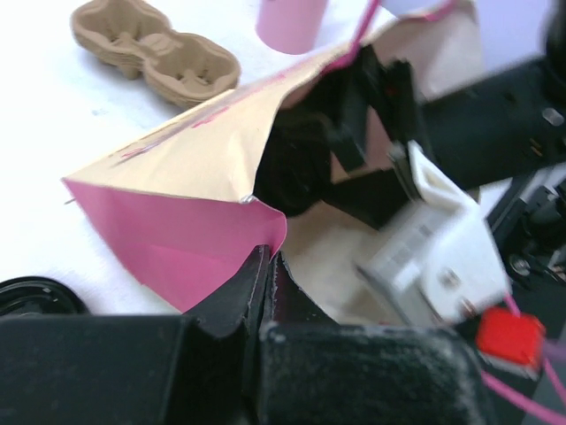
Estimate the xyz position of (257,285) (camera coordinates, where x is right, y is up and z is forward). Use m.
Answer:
(-0.007, -0.020, 0.100)

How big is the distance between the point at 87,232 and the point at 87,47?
0.237 meters

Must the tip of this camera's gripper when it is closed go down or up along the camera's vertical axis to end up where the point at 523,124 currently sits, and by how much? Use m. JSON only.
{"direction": "up", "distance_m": 0.059}

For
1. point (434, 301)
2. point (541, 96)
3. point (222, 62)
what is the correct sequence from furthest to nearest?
point (222, 62) → point (541, 96) → point (434, 301)

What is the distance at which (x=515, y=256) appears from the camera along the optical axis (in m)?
0.478

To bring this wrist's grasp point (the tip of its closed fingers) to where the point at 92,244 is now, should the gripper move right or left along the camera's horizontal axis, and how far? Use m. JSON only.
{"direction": "left", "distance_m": 0.188}

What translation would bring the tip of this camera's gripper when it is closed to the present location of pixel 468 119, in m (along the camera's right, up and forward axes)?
(0.096, 0.064, 0.018)

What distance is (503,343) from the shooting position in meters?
0.129

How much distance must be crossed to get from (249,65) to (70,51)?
0.249 metres

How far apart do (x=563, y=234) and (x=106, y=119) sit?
0.621 metres

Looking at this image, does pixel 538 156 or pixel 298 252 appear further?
pixel 298 252

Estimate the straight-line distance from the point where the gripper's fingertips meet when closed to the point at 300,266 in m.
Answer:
0.252

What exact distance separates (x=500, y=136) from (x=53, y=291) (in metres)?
0.333

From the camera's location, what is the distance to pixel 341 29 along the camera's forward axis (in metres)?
0.647

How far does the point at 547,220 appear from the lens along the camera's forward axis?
471mm

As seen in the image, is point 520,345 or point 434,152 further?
point 434,152

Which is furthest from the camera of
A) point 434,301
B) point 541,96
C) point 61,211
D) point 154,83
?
point 154,83

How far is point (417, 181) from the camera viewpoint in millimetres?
143

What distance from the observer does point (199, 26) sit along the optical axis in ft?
1.821

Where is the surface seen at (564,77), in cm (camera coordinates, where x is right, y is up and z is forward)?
(11.8, 5.8, 14.3)

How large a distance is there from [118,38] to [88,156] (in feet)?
0.627

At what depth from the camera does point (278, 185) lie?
26.0 cm

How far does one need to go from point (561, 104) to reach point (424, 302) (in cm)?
11.0

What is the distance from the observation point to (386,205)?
0.782 ft

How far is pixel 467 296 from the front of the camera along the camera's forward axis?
123 millimetres

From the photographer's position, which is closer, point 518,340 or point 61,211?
point 518,340

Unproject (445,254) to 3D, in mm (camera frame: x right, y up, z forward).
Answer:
(57, -13, 120)
